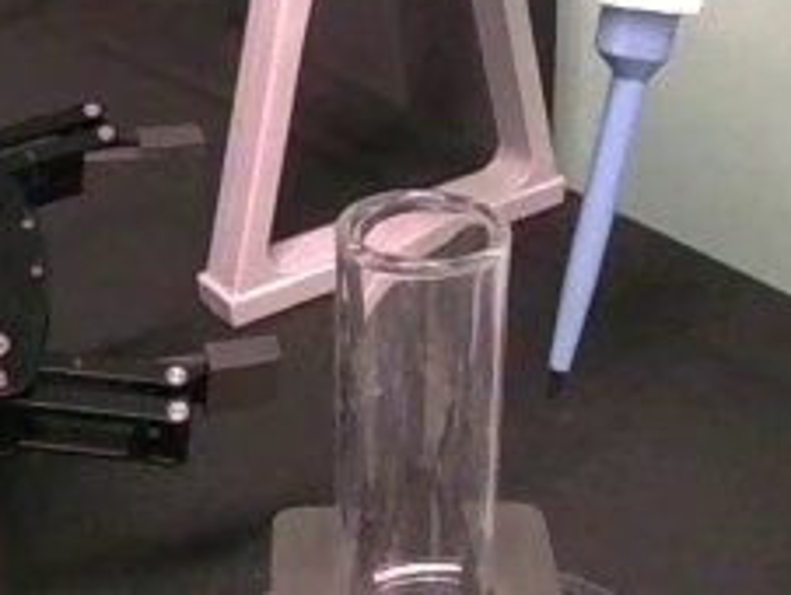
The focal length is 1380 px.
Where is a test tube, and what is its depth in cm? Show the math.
Pixel: (418, 257)
Endpoints: (341, 511), (491, 511)
Size in the image = 491 - 341 = 150 px
Physical size ≈ 1.5 cm
Distance = focal length × physical size / size in the image = 1380 × 1.5 / 150 = 13.8 cm
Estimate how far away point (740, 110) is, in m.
0.882
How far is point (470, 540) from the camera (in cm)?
14.1
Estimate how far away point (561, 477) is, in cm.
43.1
